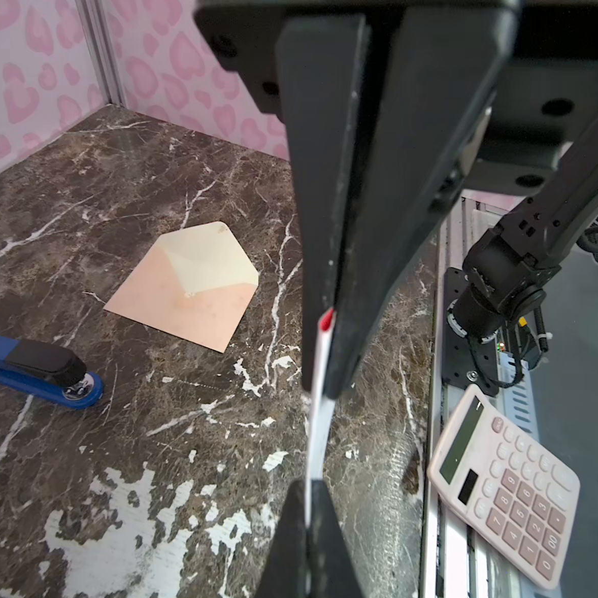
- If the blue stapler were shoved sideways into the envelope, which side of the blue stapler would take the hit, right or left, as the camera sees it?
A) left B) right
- B)
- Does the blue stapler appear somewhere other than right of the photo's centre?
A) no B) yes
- B)
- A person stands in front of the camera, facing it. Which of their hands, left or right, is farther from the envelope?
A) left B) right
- A)
